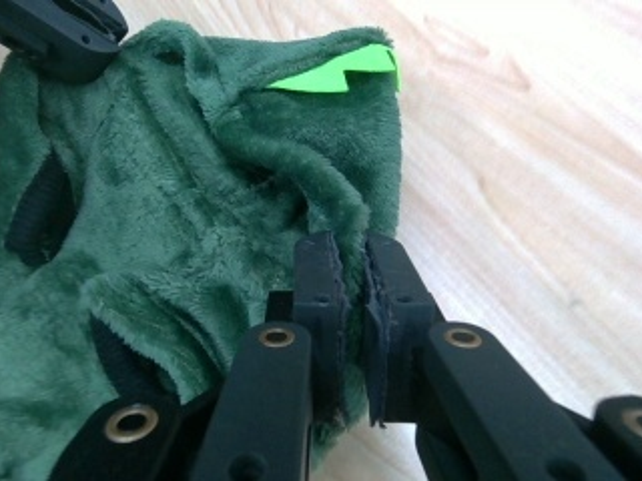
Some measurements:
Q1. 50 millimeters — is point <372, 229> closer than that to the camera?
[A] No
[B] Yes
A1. [A] No

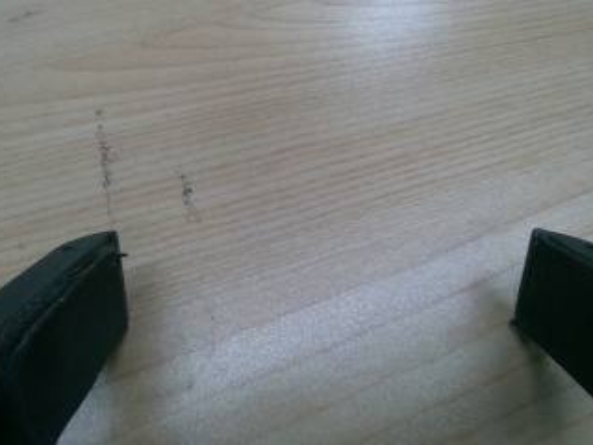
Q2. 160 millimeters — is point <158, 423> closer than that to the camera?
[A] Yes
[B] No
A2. [A] Yes

